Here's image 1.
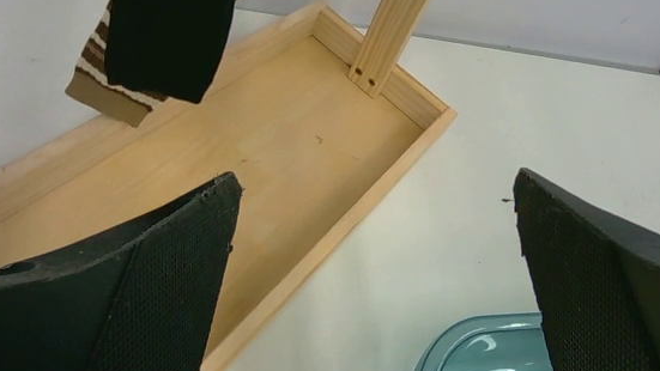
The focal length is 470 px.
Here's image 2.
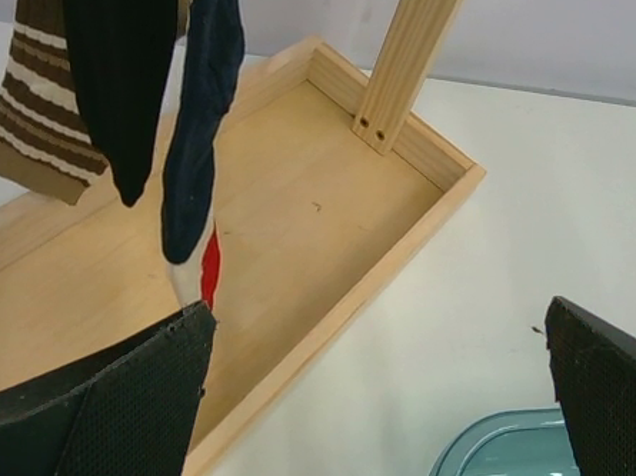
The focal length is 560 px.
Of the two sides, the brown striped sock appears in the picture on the left.
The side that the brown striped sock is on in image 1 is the left.
